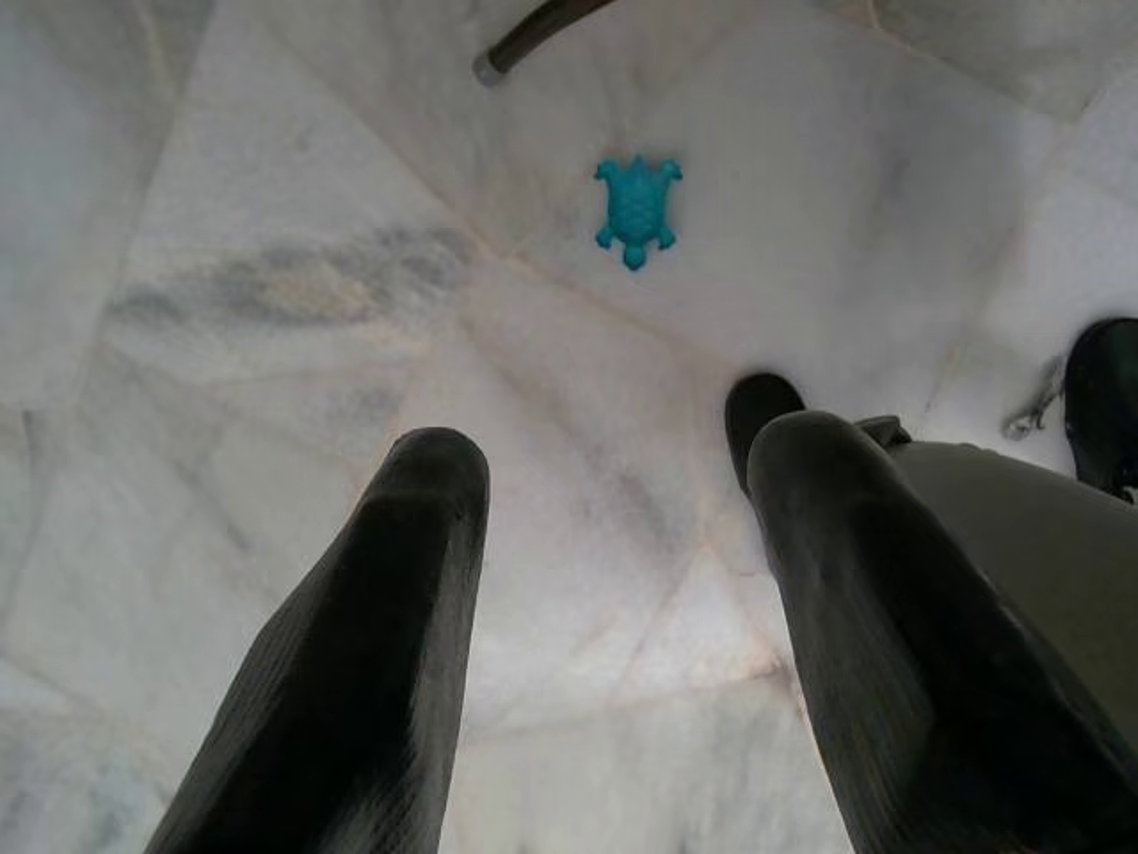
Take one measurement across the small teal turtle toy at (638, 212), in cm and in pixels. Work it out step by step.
Real size ≈ 9.2 cm
Edge pixels: (638, 155), (638, 269)
Size in the image = 269 - 155 = 114 px
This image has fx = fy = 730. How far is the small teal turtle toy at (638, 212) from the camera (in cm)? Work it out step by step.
Depth = focal length × real size / size in the image = 730 × 9.2 / 114 = 58.9 cm
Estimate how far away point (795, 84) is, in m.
0.584
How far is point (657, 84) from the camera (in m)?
0.597
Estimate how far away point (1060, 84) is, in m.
0.562
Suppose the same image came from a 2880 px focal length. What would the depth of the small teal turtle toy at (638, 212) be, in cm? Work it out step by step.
Depth = focal length × real size / size in the image = 2880 × 9.2 / 114 = 232.4 cm
